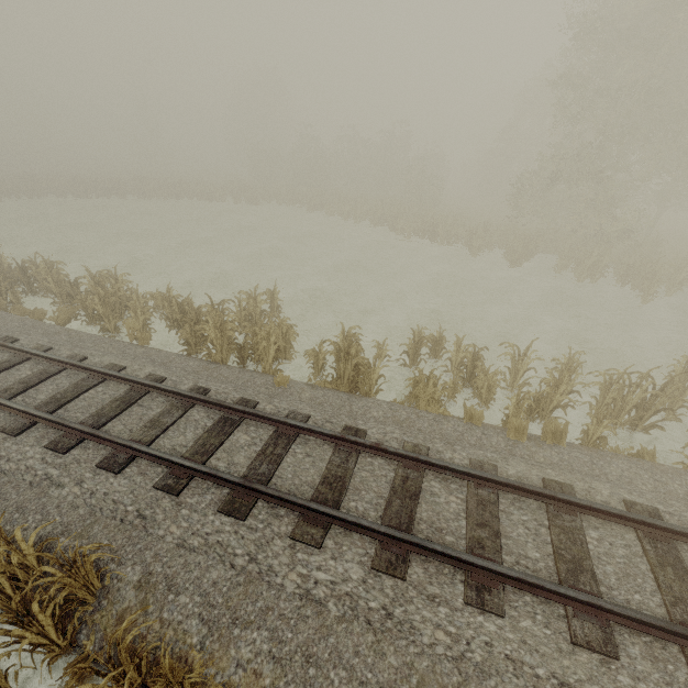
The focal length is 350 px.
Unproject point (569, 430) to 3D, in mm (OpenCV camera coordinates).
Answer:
(5705, 2168, 8853)

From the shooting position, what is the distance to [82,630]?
4453mm

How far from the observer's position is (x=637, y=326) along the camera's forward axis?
1391 cm

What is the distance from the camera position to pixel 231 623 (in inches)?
169

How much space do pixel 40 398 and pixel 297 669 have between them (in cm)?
743

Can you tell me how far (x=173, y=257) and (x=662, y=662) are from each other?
23115 millimetres

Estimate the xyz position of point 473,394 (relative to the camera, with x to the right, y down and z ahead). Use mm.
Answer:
(3394, 1302, 9214)

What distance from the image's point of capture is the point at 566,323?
14.1m

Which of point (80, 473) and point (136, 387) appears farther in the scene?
point (136, 387)

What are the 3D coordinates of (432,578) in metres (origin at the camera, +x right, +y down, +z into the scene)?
(1.19, 3.13, 4.67)

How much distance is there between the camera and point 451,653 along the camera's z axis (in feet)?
13.4

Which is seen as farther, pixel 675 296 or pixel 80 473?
pixel 675 296

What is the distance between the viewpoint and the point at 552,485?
599cm

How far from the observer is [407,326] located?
44.6 ft

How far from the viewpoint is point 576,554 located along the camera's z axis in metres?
4.97

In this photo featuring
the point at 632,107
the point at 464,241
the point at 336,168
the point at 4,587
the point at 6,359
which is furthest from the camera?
the point at 336,168

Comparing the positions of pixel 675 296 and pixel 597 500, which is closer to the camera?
pixel 597 500

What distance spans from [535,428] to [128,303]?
1227 centimetres

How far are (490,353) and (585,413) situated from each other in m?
3.38

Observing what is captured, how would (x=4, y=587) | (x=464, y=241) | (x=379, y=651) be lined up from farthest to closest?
(x=464, y=241)
(x=4, y=587)
(x=379, y=651)

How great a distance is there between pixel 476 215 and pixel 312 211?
14570mm
